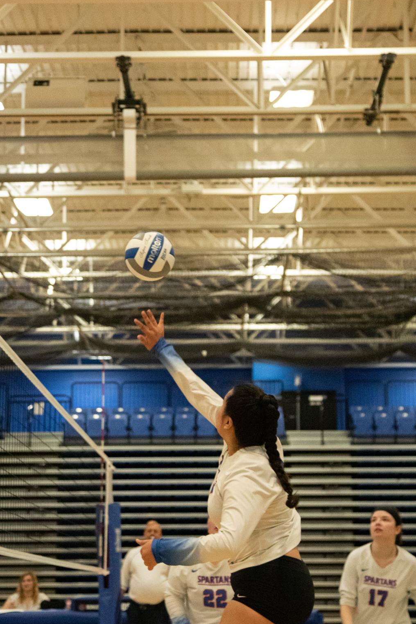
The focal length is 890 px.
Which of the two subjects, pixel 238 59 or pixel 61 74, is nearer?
pixel 238 59

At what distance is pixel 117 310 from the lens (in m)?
11.5

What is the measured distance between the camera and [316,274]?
42.7ft

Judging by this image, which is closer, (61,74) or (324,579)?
(61,74)

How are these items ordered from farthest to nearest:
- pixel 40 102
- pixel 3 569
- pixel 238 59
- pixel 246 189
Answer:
pixel 3 569, pixel 246 189, pixel 40 102, pixel 238 59

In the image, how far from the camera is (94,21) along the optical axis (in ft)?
37.9

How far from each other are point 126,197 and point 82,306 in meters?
3.89

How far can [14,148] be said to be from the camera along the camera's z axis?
9.04 metres

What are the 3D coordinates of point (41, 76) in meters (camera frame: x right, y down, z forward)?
(-2.23, -3.14, 11.96)

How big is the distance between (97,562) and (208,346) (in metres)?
5.43

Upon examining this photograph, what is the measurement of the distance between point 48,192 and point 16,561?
675 centimetres

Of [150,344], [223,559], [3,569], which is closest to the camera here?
[223,559]

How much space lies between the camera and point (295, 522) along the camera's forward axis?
3.42 meters

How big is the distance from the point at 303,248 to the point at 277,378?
807 cm

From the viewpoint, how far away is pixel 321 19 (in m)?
11.5

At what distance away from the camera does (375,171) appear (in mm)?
8874

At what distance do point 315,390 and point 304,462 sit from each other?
1986 mm

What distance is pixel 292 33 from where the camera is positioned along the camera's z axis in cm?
921

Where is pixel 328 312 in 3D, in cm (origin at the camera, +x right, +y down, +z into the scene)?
(157, 0, 1164)

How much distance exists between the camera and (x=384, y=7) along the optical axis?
11335 mm

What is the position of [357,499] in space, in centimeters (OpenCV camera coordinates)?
(300, 376, 1790)

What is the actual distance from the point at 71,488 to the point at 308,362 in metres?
4.85

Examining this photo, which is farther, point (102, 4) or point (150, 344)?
point (102, 4)
